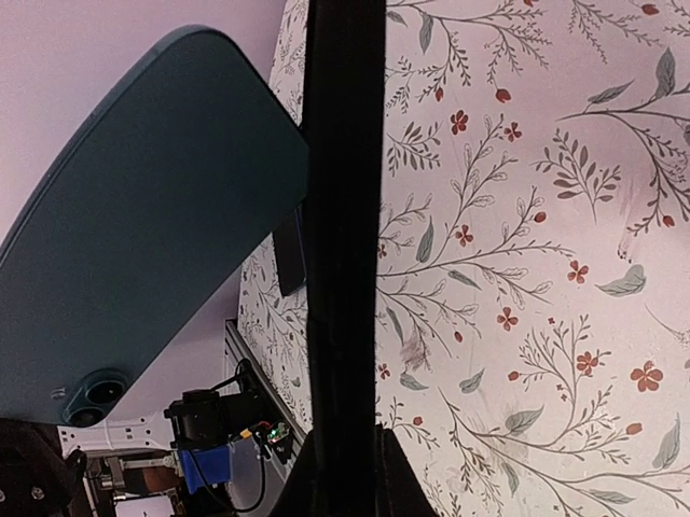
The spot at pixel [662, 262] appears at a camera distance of 13.1 centimetres.
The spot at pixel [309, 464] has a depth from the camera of 6.8 centimetres.
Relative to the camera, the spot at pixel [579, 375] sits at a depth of 16.7 centimetres.
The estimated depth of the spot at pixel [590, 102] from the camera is 15.7 centimetres.
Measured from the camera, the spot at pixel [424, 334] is 26.9 centimetres away.
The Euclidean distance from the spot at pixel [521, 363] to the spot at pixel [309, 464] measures 17.4 centimetres.
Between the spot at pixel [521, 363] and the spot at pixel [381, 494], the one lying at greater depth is the spot at pixel [521, 363].
